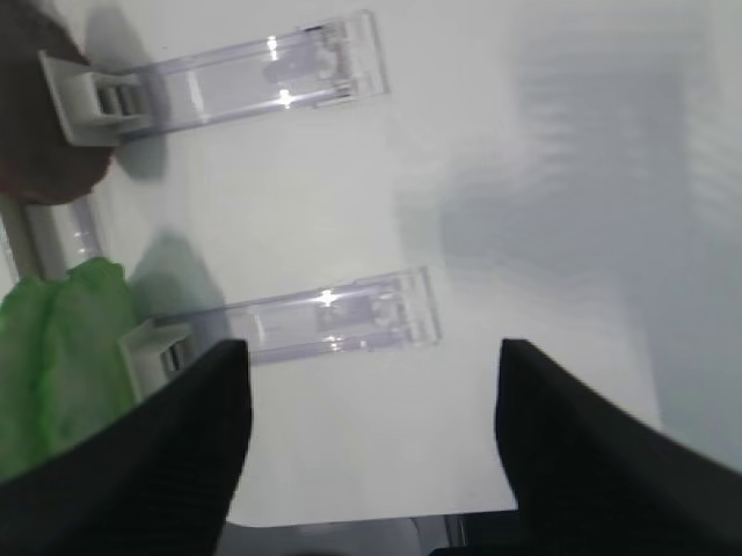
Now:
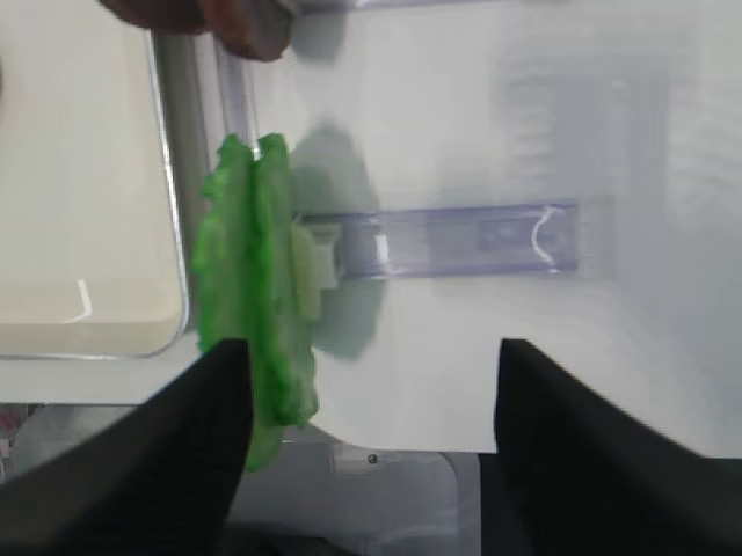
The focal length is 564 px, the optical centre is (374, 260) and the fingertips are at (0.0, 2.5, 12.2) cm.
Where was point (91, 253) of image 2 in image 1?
out of view
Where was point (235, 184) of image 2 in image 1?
[18, 327]
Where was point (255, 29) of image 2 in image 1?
[36, 183]
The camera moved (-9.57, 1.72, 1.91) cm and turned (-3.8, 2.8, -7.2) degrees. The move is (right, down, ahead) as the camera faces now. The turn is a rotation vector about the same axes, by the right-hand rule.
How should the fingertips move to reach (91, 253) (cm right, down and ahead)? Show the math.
Same point in image 1: out of view, so can't triangulate
Depth by eye: about 29.4 cm
Right of the camera: about -14.6 cm
Down from the camera: about -0.4 cm
Offset = (right, down, depth) - fingertips = (-14.6, -0.4, 29.4) - (0.0, 2.5, 12.2) = (-14.6, -2.9, 17.2) cm
Between the fingers? no
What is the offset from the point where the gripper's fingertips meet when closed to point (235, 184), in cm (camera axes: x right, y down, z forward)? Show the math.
Same point in image 1: (18, 327)
Lens distortion: small
Corrected for the turn = (18, 327) rotated by (3.8, -2.8, 7.2) degrees = (-24, 243)
Shift in x = -24 - 235 = -259 px
Pixels from centre = -24 - 374 = -398 px
Depth = (focal length * move right - pixels from centre * move ahead) / shift = (564 * (-9.57) - (-398) * 1.91) / (-259) = (-5397.48 - (-760.18)) / (-259) = -4637.3 / (-259) = 17.9 cm
Right of the camera = (x - centre x) * depth / focal length = (235 - 374) * 17.9 / 564 = -4.4 cm
Down from the camera = (y - centre y) * depth / focal length = (184 - 260) * 17.9 / 564 = -2.4 cm
Offset = (right, down, depth) - fingertips = (-4.4, -2.4, 17.9) - (0.0, 2.5, 12.2) = (-4.4, -4.9, 5.7) cm
Between the fingers? no
